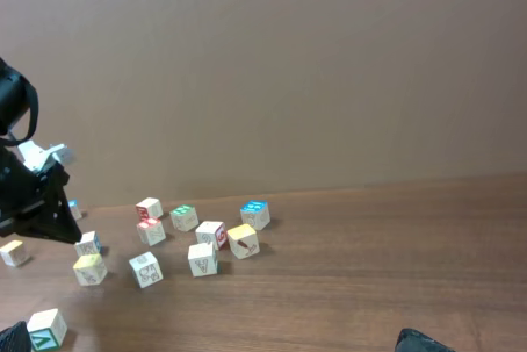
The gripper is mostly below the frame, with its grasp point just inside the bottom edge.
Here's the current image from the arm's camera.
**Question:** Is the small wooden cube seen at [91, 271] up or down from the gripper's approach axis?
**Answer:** To aim directly at the small wooden cube seen at [91, 271], the end effector must shift, in its own frame, down.

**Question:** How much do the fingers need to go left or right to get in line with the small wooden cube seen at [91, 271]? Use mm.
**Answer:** Centering the tool tip on the small wooden cube seen at [91, 271] calls for a sideways translation of 160 mm left.

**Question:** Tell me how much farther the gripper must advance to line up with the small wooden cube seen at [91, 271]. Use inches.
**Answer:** Along the gripper's pointing direction, the small wooden cube seen at [91, 271] lies ahead of the fingertips by 13.3 in.

